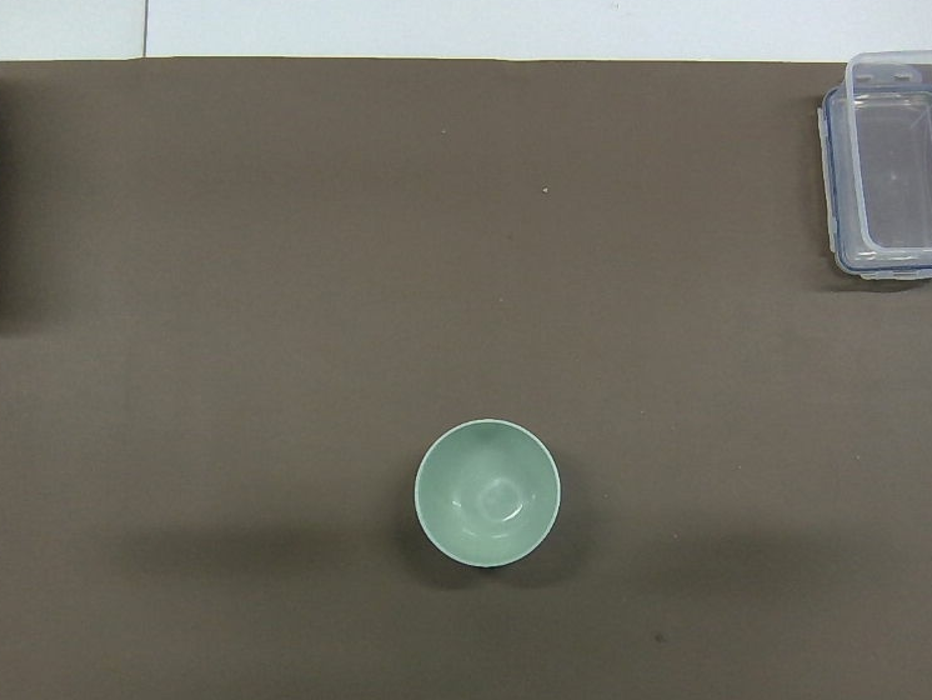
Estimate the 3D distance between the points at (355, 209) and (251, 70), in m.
0.184
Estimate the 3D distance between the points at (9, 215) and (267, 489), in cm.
39.6
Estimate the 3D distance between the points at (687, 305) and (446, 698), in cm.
45.9
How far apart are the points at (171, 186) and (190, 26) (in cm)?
17.8
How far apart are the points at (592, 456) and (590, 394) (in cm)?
6.4
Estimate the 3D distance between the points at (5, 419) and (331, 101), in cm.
46.1
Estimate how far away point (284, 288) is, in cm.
87.8
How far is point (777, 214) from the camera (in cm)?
88.4
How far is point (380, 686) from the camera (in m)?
0.833
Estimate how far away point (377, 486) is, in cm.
85.1
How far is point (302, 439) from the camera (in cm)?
85.3
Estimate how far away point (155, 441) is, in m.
0.852
